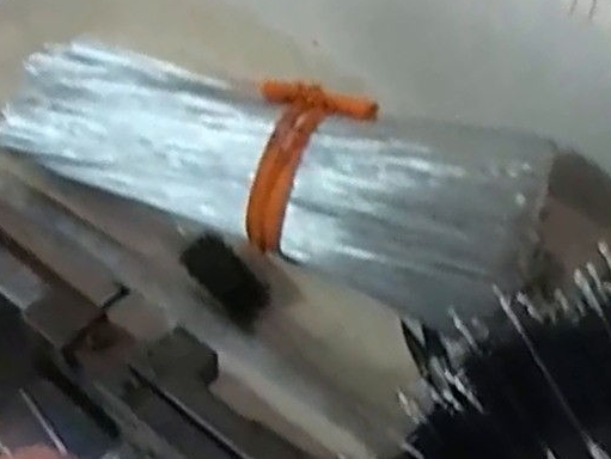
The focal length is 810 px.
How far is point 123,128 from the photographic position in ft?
2.097

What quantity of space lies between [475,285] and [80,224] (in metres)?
0.329

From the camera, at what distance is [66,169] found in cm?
65.0

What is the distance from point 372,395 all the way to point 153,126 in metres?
0.268

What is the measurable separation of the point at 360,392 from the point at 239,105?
244 millimetres

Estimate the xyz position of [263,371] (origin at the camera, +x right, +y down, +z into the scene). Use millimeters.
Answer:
(-31, 106, 606)

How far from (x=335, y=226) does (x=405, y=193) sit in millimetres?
57

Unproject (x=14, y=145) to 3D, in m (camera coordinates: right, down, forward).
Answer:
(-0.225, -0.065, 0.647)

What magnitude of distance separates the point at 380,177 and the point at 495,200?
0.286ft

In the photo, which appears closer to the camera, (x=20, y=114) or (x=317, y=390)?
(x=317, y=390)

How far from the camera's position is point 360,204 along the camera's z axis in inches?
22.78

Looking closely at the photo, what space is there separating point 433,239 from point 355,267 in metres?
0.064

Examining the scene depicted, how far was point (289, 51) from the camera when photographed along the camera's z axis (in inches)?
29.19

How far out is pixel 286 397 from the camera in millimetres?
587

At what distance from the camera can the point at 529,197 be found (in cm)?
52.8

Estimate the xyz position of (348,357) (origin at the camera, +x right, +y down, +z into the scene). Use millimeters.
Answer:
(32, 95, 593)

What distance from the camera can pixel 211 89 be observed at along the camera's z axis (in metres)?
0.670

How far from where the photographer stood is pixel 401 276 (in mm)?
567

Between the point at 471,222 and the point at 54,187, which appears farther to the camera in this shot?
the point at 54,187

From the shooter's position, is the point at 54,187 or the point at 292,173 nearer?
the point at 292,173

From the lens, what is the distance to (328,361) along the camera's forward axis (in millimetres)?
596
